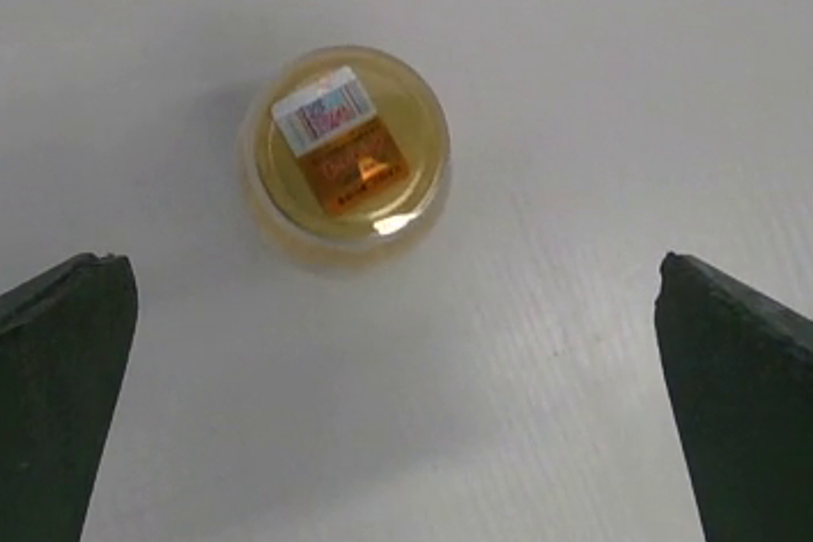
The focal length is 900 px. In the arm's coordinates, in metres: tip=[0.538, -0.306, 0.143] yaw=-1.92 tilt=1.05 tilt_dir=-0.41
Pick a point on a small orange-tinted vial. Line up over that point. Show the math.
Small orange-tinted vial: pixel (347, 150)
Where the gripper would land: (350, 292)
Offset right in the image: about -0.006 m
Offset up in the image: about 0.023 m
Image right, in the arm's axes = (cos(yaw), sin(yaw)) = (cos(-1.92), sin(-1.92)) = (-0.342, -0.940)
Image up, in the arm's axes = (-sin(yaw), cos(yaw)) = (0.940, -0.342)
Move = offset right * image right + offset up * image up = -0.006 * (-0.342, -0.940) + 0.023 * (0.940, -0.342) = (0.024, -0.002) m
Target = tip + move = (0.538, -0.306) + (0.024, -0.002) = (0.562, -0.308) m
Length of the move = sqrt(0.024^2 + (-0.002)^2) = 0.024 m
Lined up to begin with (within 0.02 m)? 0.024 >= 0.02, so no
